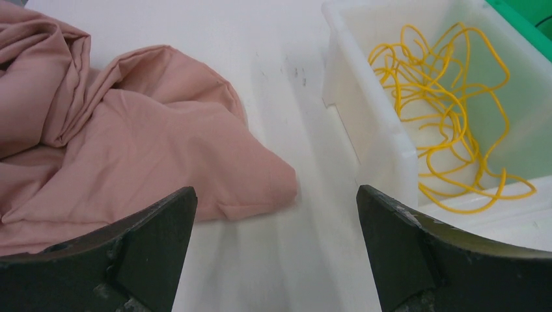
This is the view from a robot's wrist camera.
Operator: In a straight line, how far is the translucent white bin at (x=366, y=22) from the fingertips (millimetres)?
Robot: 166 mm
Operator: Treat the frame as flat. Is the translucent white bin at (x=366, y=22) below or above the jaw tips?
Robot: above
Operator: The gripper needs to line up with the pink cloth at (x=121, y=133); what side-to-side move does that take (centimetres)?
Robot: left by 11.3 cm
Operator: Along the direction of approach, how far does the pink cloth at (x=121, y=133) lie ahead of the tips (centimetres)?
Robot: 6.3 cm
